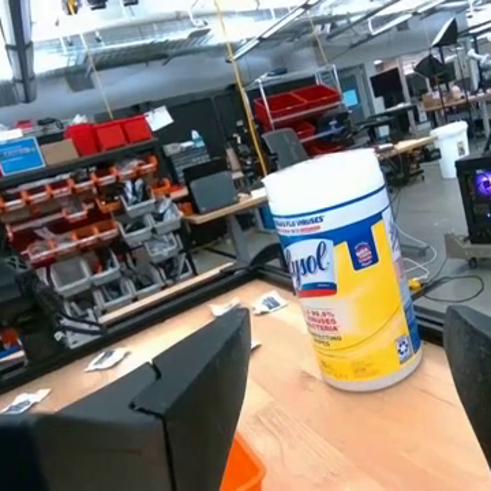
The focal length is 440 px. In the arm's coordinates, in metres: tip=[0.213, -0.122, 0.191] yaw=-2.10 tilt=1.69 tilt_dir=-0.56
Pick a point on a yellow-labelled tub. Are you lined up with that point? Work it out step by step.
Yellow-labelled tub: pixel (341, 268)
Going straight down, the gripper lands: below the image
Offset right in the image: about 0.004 m
Offset up in the image: about 0.259 m
Image right, in the arm's axes = (cos(yaw), sin(yaw)) = (cos(-2.10), sin(-2.10)) = (-0.505, -0.863)
Image up, in the arm's axes = (-sin(yaw), cos(yaw)) = (0.863, -0.505)
Move = offset right * image right + offset up * image up = 0.004 * (-0.505, -0.863) + 0.259 * (0.863, -0.505) = (0.221, -0.134) m
Target = tip + move = (0.213, -0.122) + (0.221, -0.134) = (0.434, -0.256) m
Distance to move = sqrt(0.221^2 + (-0.134)^2) = 0.258 m
Lined up (within 0.02 m)? 0.258 >= 0.02, so no
